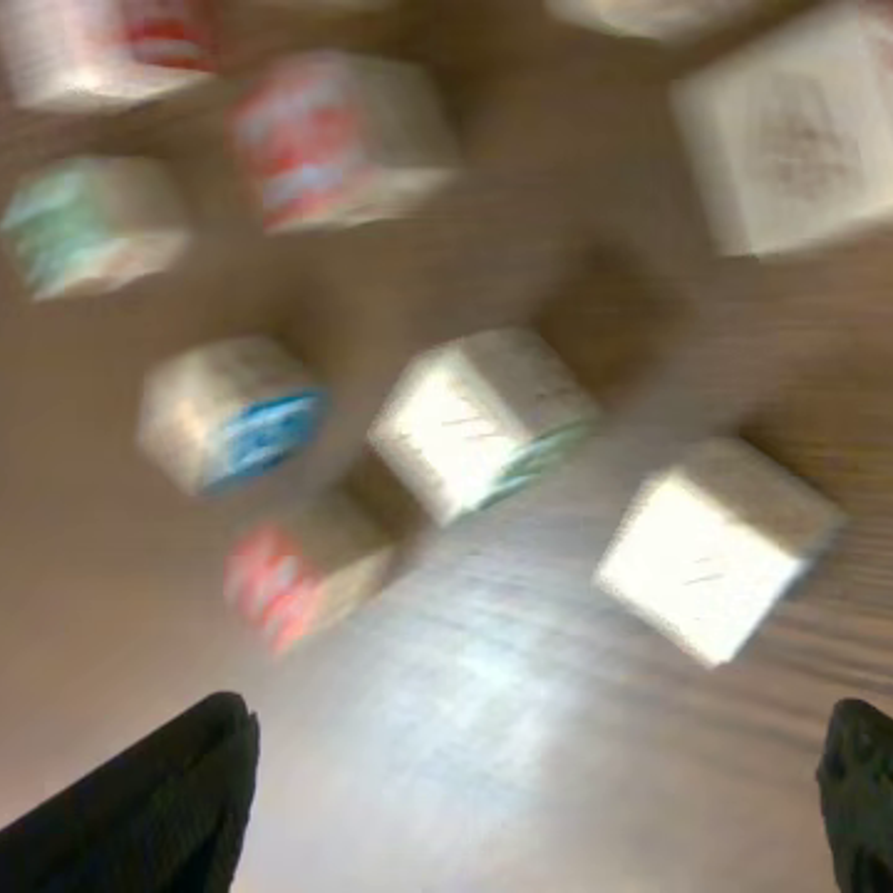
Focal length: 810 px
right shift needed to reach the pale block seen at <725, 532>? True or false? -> true
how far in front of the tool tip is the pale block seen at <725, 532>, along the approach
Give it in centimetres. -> 5.9 cm
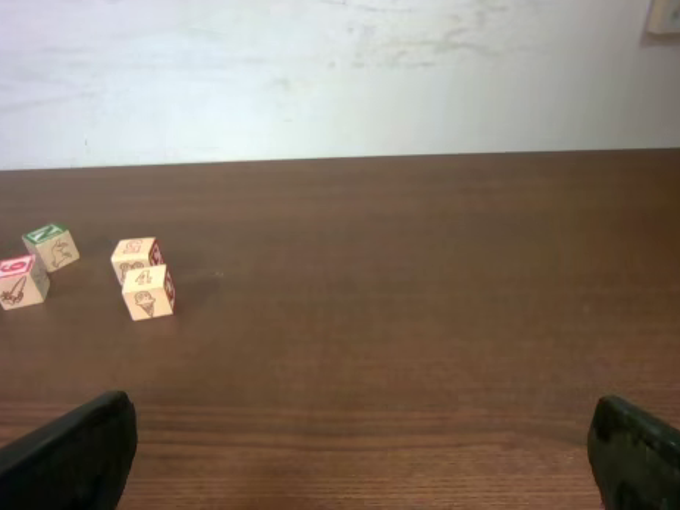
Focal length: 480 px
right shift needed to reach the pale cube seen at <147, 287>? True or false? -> false
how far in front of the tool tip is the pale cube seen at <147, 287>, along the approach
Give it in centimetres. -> 24.0 cm
